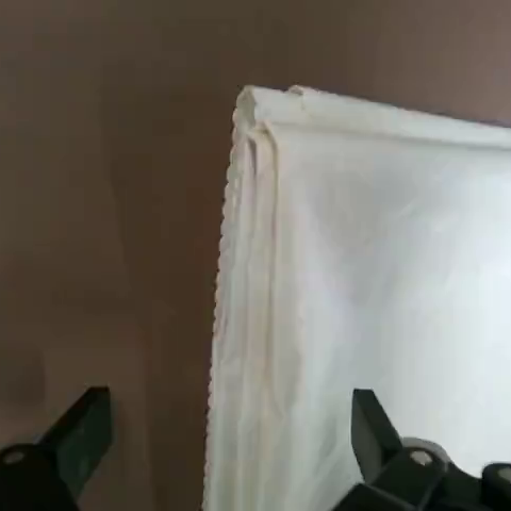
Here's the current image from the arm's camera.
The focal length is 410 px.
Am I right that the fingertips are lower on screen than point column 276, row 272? Yes.
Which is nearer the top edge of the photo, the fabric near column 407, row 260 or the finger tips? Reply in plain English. The fabric near column 407, row 260 is nearer the top of the photo than the finger tips.
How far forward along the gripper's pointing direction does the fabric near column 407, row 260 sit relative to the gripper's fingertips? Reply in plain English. The along-axis distance from the fingertips to the fabric works out to 50 mm.
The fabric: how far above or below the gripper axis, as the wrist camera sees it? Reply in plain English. In the gripper's frame, the fabric sits relative to its pointing line, up or down, at 45 mm up.
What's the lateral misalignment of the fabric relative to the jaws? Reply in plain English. The lateral offset of the fabric from the gripper fingertips is 80 mm right.
